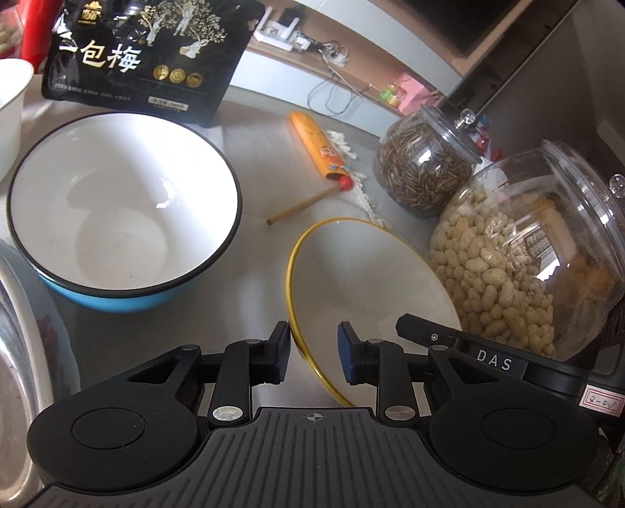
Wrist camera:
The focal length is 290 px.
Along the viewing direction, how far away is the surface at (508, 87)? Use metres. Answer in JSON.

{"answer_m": 1.800}

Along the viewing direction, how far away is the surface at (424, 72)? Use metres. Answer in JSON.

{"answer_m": 1.522}

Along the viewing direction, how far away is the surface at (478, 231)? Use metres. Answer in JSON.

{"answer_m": 0.275}

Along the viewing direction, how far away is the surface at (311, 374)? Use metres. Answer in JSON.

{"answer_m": 0.202}

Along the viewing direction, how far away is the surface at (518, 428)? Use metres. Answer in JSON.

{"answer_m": 0.046}

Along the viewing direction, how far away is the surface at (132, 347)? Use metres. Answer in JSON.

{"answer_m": 0.147}

